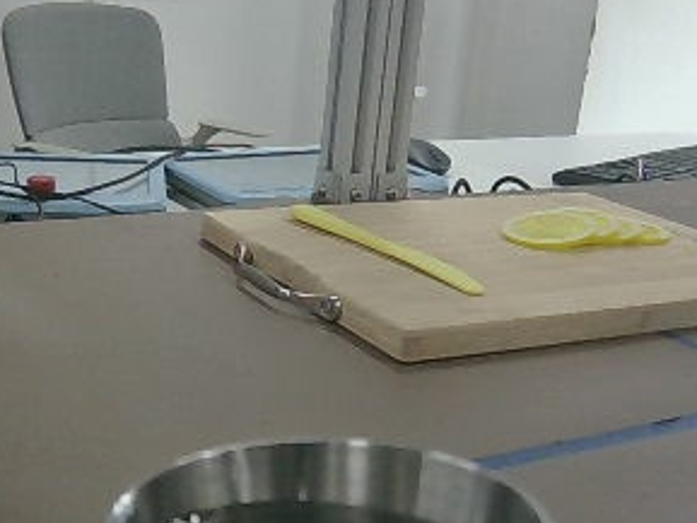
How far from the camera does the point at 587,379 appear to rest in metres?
0.554

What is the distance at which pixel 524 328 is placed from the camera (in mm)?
577

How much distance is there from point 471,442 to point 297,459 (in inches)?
10.35

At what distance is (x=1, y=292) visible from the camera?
0.594m

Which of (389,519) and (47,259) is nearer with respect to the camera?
(389,519)

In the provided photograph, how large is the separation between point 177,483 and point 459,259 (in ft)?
1.576

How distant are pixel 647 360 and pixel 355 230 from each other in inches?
7.59

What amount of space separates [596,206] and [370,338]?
35.1 cm

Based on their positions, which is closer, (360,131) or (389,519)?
(389,519)

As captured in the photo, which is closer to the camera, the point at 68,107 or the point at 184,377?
the point at 184,377

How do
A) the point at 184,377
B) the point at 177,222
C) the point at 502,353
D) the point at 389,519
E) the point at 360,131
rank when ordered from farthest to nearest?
the point at 360,131
the point at 177,222
the point at 502,353
the point at 184,377
the point at 389,519

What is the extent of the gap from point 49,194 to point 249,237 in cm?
46.7

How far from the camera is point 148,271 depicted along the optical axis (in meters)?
0.657

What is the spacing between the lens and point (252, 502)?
0.211 meters

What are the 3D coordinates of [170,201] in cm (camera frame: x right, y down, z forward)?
(-20.3, -6.9, 126.7)

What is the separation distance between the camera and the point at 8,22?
85.16 inches

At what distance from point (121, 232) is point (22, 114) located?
1.593 m

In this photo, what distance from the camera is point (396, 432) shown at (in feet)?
1.547

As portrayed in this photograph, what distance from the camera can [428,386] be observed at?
523 millimetres

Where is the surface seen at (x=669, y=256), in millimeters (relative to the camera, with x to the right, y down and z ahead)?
(199, -2, 724)

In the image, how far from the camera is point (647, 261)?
2.315 feet

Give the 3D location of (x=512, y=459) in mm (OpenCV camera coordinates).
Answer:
(66, 80, 457)

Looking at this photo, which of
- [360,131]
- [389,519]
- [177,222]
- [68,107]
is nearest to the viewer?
[389,519]
